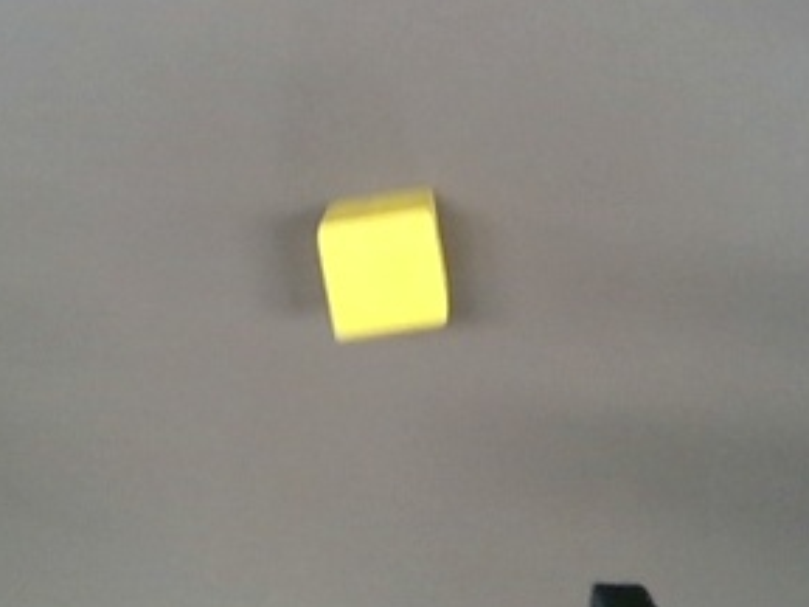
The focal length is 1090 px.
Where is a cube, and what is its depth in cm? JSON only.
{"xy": [383, 268], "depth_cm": 45.5}
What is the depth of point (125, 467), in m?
0.541
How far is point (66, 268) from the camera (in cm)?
52.1
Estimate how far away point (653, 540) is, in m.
0.527
